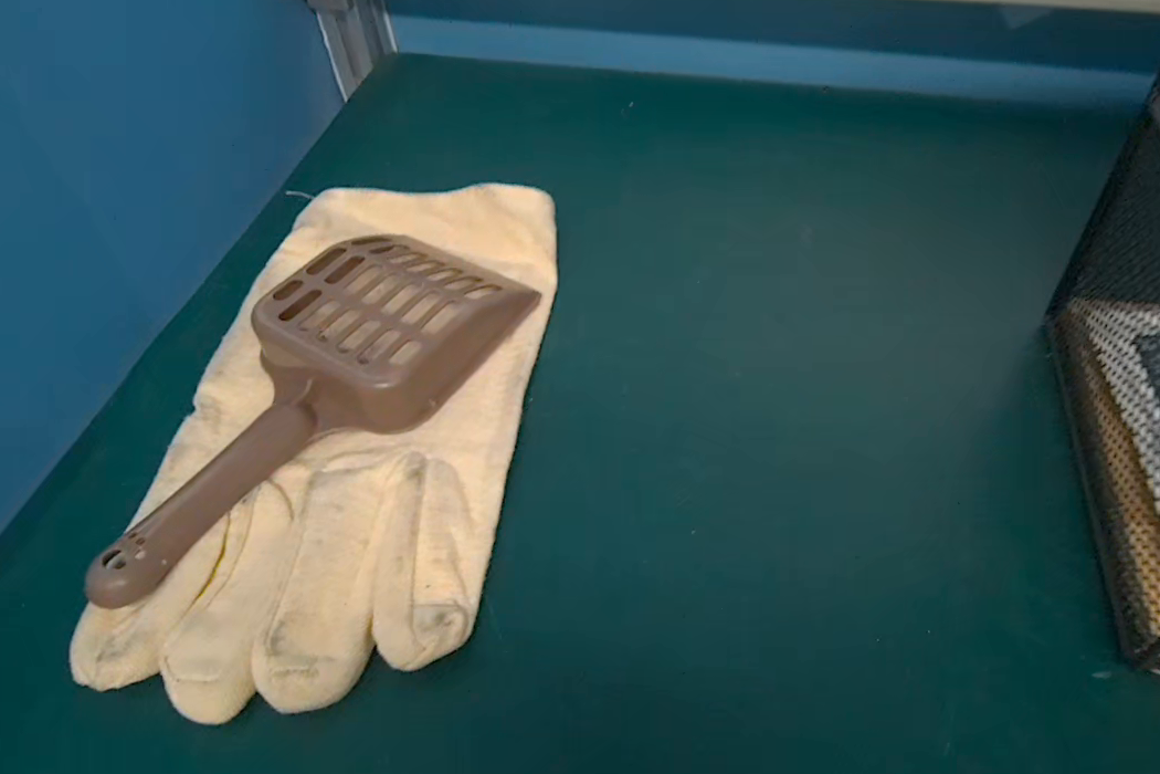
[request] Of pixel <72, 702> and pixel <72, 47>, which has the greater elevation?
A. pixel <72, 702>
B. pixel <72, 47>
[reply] B. pixel <72, 47>
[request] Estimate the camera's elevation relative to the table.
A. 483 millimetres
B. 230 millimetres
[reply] B. 230 millimetres
